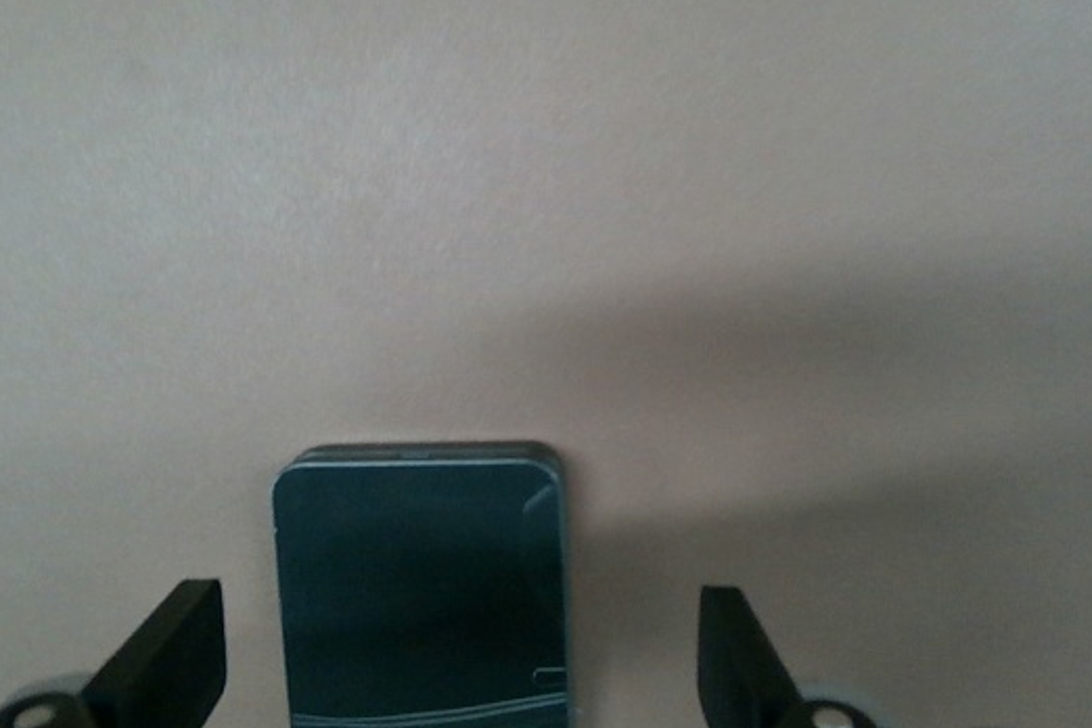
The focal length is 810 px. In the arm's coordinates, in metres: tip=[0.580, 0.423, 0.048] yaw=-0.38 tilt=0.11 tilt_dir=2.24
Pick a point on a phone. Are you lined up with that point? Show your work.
Phone: at (421, 553)
Spot straight below the gripper: (490, 545)
Gap right in the image ~ -0.017 m
Gap up in the image ~ -0.003 m
Image right, in the arm's axes = (cos(yaw), sin(yaw)) = (cos(-0.38), sin(-0.38)) = (0.929, -0.371)
Image up, in the arm's axes = (-sin(yaw), cos(yaw)) = (0.371, 0.929)
Move = gap right * image right + gap up * image up = -0.017 * (0.929, -0.371) + (-0.003) * (0.371, 0.929) = (-0.017, 0.004) m
Target = tip + move = (0.580, 0.423) + (-0.017, 0.004) = (0.563, 0.427) m
Distance to move = sqrt((-0.017)**2 + 0.004**2) = 0.017 m
Lined up (within 0.02 m)? 0.017 < 0.02, so yes
